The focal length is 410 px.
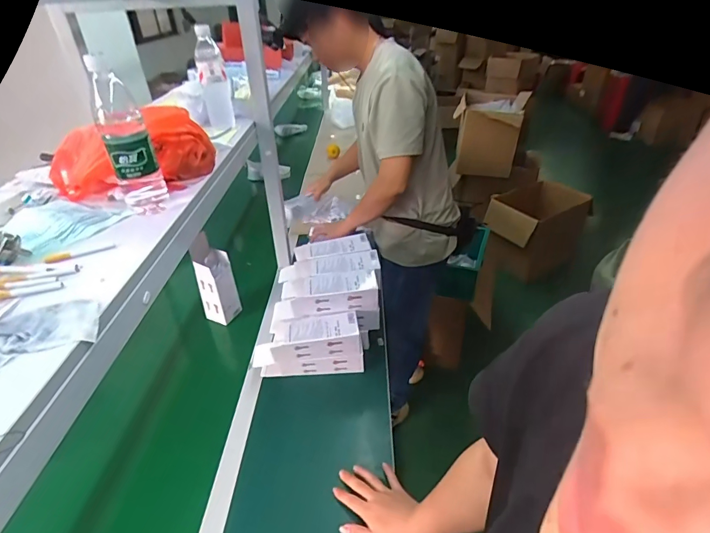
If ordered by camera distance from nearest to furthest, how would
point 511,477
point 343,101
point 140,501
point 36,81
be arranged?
1. point 511,477
2. point 36,81
3. point 140,501
4. point 343,101

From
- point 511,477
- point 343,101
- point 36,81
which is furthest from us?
point 343,101

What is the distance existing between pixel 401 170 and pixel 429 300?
666 millimetres

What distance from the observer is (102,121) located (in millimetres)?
558

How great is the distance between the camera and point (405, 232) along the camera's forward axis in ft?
4.062

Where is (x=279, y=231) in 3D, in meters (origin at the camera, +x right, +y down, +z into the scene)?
(-0.222, -0.105, 1.210)

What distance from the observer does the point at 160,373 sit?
132.4 centimetres

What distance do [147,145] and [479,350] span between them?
153.8 cm

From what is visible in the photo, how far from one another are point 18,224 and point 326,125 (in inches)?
69.10

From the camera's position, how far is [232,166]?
882 millimetres

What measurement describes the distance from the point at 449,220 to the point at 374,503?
815mm

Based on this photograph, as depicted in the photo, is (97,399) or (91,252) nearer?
(91,252)

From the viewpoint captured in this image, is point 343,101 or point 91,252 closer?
point 91,252

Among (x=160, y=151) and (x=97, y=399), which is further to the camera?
(x=97, y=399)

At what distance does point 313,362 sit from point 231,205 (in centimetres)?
97.9

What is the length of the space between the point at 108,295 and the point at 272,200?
717 millimetres

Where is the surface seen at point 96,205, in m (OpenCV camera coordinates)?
(-0.421, -0.099, 0.667)

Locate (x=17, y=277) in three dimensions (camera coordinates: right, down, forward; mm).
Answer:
(-409, 13, 497)

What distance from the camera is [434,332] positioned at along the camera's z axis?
167.6cm

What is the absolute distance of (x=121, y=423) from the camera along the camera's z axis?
126.7 centimetres

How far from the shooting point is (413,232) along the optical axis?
1.226 metres

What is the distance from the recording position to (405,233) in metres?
1.244

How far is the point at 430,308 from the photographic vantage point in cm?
161.9
